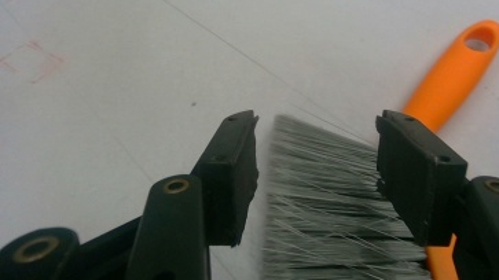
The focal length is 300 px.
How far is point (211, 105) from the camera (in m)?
0.178
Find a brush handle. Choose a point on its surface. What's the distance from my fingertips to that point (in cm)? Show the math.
Where the fingertips would meet: at (314, 140), depth ≈ 11.2 cm
Brush handle: at (448, 84), depth ≈ 16.0 cm
Forward = object depth − fingertip depth = 16.0 − 11.2 = 4.8 cm
Right of the fingertips ≈ 7.6 cm
Down from the fingertips ≈ -2.7 cm
Total distance = √(forward² + right² + down²) = √(4.8² + 7.6² + (-2.7)²) = 9.4 cm
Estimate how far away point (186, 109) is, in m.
0.178
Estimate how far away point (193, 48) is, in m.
0.205
